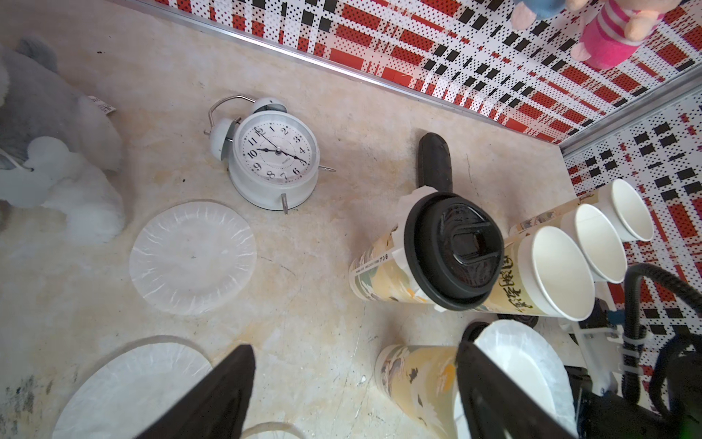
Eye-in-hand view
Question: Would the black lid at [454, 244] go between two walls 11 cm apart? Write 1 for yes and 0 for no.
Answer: 1

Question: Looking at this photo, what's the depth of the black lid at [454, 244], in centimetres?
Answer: 18.6 cm from the camera.

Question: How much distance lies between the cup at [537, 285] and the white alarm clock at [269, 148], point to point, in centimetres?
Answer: Looks like 32.1 cm.

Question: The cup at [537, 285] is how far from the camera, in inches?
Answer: It's about 9.1 in away.

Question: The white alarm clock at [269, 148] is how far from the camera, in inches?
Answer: 12.2 in from the camera.

